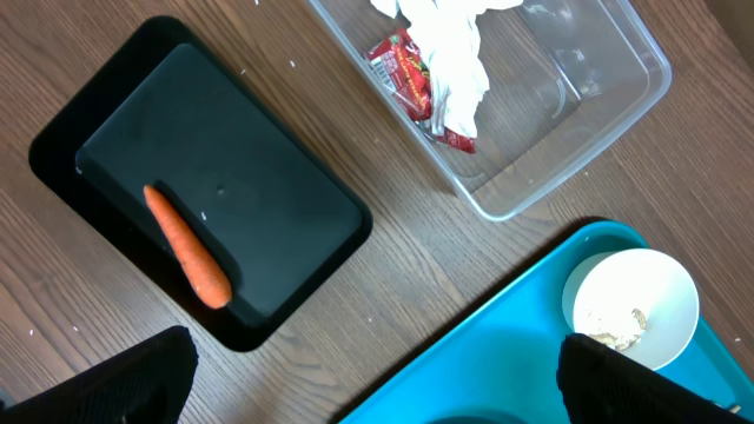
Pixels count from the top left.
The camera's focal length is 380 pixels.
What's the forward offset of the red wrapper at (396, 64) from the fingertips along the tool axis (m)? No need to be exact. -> 0.30 m
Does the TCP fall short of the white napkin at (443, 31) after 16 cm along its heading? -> yes
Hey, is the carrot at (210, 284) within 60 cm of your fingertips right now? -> yes
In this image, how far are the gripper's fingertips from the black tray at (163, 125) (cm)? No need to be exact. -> 36 cm
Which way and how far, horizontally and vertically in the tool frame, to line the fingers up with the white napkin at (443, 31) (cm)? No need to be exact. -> right by 6 cm and up by 7 cm
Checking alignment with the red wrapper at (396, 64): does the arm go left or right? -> right
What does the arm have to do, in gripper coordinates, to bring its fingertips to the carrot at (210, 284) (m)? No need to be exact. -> left by 0.16 m, down by 0.15 m and forward by 0.23 m
